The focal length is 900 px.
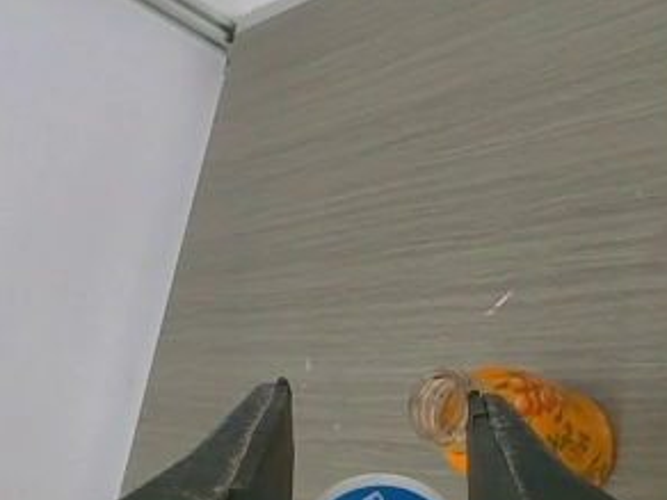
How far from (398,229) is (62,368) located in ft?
1.339

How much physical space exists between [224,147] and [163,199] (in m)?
0.111

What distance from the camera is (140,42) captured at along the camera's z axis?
3.223ft

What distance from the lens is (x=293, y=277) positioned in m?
0.750

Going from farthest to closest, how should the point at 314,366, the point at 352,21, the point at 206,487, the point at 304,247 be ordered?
the point at 352,21 → the point at 304,247 → the point at 314,366 → the point at 206,487

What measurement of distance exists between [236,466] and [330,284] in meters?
0.604

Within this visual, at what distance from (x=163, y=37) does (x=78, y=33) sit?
0.097 meters

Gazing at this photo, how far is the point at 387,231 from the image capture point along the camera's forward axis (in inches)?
26.75

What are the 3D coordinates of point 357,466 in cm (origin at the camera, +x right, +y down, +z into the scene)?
(1.7, 15.1, 61.6)

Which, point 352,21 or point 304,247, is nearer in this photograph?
point 304,247

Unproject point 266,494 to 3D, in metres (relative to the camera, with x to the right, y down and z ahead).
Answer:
(-0.009, 0.031, 0.114)

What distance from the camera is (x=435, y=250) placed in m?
0.633

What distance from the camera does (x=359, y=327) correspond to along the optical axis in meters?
0.665

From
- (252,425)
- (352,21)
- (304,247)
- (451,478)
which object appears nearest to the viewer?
(252,425)

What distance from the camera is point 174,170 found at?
994mm

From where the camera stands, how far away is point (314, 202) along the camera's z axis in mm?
764

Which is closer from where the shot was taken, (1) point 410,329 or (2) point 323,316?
(1) point 410,329

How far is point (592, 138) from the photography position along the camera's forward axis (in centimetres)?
55.8

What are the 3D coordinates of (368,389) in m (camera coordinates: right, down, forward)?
(0.026, 0.100, 0.635)

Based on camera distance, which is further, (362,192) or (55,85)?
(55,85)

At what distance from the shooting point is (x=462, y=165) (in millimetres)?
640

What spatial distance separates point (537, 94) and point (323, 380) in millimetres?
261

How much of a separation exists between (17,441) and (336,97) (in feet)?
1.447
